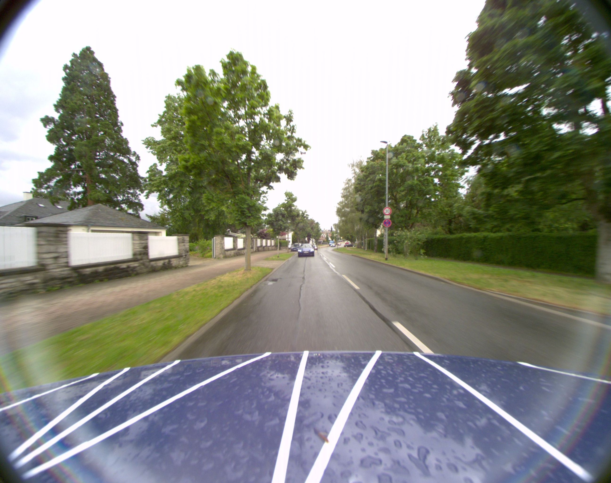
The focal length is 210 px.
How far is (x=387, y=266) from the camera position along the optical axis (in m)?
13.3

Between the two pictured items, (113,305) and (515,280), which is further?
(515,280)

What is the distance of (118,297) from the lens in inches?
238

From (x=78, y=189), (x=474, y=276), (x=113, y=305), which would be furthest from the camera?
(x=78, y=189)

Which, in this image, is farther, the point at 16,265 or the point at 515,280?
the point at 515,280

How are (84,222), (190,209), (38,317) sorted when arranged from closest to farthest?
(38,317) → (84,222) → (190,209)

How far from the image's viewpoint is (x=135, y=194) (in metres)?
28.0

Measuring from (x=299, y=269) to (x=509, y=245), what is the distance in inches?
557

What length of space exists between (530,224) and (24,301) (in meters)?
14.8

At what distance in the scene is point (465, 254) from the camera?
18216mm

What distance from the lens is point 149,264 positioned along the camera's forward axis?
9.85 meters

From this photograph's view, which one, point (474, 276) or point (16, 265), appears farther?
point (474, 276)

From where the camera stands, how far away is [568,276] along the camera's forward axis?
11098 millimetres

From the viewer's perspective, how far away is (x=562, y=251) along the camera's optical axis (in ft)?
37.6

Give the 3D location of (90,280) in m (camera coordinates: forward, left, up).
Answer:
(7.18, 7.23, -1.22)

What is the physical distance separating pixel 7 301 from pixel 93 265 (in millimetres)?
2442

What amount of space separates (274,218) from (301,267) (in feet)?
25.7

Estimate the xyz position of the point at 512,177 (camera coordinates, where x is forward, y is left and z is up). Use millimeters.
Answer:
(7583, -7271, 2334)

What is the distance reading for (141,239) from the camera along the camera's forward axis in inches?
371

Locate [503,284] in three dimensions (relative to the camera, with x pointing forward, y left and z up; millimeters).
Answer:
(7863, -7220, -1484)

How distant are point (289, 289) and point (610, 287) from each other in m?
10.1

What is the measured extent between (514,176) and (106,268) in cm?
1411

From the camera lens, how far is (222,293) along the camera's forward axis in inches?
266
